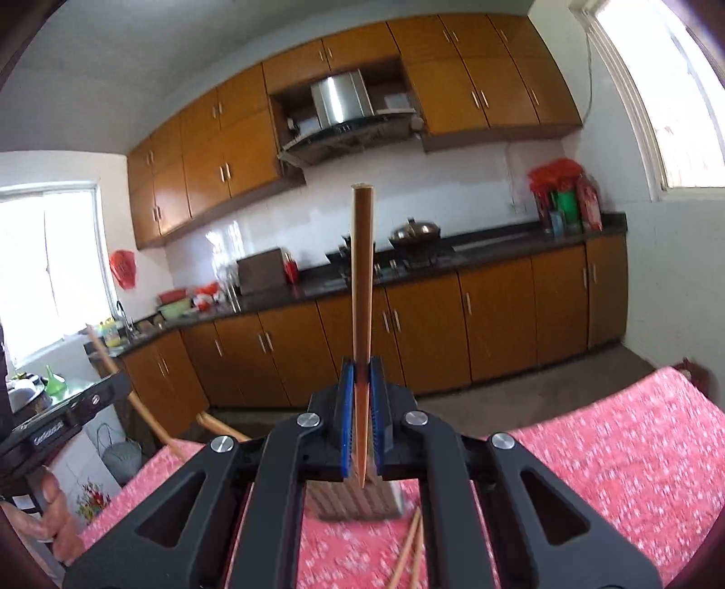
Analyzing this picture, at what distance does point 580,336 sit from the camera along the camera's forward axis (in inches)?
50.61

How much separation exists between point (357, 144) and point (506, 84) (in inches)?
42.27

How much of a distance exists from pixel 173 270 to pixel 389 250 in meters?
2.10

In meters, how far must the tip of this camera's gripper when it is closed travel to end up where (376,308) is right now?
1.31

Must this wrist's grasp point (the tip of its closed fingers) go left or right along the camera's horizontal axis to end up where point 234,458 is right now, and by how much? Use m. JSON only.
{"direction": "left", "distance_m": 0.034}

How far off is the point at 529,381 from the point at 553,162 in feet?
4.87

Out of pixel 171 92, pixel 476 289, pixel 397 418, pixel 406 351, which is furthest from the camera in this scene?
pixel 171 92

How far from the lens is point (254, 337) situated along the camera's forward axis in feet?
5.26

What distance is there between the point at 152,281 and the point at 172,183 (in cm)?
95.0

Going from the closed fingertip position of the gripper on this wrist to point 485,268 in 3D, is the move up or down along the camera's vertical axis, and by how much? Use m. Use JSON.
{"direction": "up", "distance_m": 0.165}

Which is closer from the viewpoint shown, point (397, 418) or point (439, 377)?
point (397, 418)

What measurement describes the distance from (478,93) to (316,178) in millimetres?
1273

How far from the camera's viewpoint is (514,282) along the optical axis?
1.29 meters

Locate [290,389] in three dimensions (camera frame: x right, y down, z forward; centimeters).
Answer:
(-45.4, 60.3, 166.2)

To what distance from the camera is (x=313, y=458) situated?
0.207 feet

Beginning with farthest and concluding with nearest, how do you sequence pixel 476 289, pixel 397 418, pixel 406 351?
1. pixel 406 351
2. pixel 476 289
3. pixel 397 418

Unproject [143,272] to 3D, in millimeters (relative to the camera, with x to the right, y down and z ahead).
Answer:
(-1981, -197, 1968)

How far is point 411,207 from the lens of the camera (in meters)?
1.83

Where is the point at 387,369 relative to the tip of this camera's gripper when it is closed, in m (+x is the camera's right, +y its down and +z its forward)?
(0.142, 0.383, 1.392)

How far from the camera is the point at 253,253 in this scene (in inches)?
80.87

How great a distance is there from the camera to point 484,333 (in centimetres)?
138.3

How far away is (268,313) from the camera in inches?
60.95

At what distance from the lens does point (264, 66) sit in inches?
54.29

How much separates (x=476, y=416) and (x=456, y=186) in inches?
57.25

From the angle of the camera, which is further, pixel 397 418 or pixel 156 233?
pixel 156 233

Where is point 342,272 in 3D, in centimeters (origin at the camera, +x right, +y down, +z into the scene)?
(-11.9, -13.2, 173.1)
